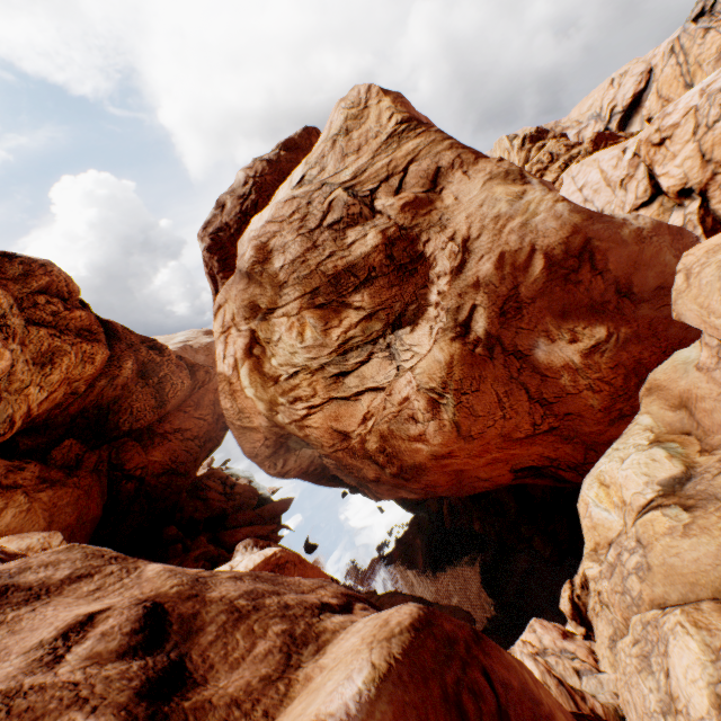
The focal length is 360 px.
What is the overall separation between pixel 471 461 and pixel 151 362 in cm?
2900

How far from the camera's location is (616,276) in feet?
51.9

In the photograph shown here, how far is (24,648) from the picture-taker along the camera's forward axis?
326 centimetres

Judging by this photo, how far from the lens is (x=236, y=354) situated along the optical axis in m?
22.6

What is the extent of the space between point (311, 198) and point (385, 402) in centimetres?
1328

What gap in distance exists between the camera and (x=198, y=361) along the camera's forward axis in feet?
134

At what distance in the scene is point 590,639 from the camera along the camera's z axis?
13.5m

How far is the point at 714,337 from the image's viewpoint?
8.88 m

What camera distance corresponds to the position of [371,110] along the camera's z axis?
25359mm

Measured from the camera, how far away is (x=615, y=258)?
15.7m

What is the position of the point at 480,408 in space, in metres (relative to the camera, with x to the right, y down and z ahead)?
(5.53, 2.21, 16.62)

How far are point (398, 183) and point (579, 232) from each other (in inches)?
419

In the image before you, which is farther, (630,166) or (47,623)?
(630,166)

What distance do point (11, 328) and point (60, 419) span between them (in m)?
8.45

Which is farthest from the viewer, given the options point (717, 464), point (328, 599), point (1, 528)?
point (1, 528)

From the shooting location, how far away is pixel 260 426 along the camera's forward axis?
872 inches

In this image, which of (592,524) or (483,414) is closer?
(592,524)

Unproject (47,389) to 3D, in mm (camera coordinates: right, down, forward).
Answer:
(-21260, 1954, 24516)

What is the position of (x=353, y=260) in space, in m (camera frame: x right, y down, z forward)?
(-0.40, -5.40, 19.53)

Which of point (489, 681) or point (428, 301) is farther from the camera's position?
point (428, 301)

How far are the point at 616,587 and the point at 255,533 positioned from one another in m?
40.6

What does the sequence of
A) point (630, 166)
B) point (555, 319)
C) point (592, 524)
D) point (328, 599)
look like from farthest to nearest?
point (630, 166) → point (555, 319) → point (592, 524) → point (328, 599)

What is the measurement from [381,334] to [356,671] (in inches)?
677
